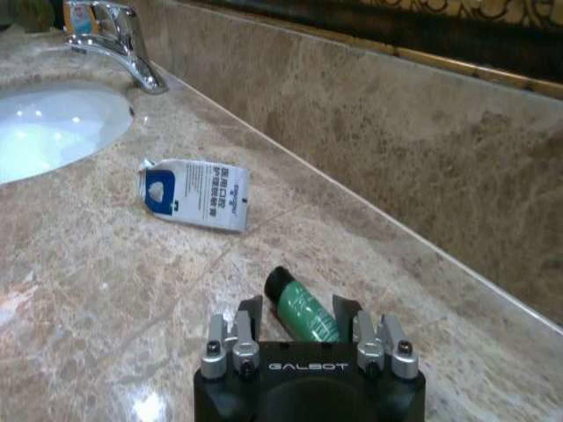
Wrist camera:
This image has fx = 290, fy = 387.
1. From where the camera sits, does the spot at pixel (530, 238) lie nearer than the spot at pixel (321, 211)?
yes
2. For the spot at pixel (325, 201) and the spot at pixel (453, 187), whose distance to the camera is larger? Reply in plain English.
Measured from the camera, the farther of the spot at pixel (325, 201) and the spot at pixel (453, 187) is the spot at pixel (325, 201).
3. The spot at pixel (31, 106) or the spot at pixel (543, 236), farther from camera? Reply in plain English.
In terms of distance to the camera, between the spot at pixel (31, 106) and the spot at pixel (543, 236) the larger belongs to the spot at pixel (31, 106).
